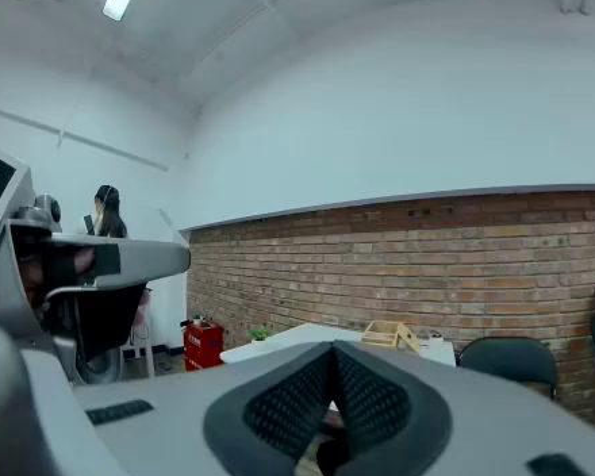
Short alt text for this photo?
Gripper's view of a brick-walled workshop
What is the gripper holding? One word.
Nothing
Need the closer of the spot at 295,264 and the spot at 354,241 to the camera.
The spot at 354,241
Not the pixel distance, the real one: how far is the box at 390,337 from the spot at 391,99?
1147 mm
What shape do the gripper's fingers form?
An upside-down V
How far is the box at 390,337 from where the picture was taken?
664 mm
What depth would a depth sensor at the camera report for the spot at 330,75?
1159 mm
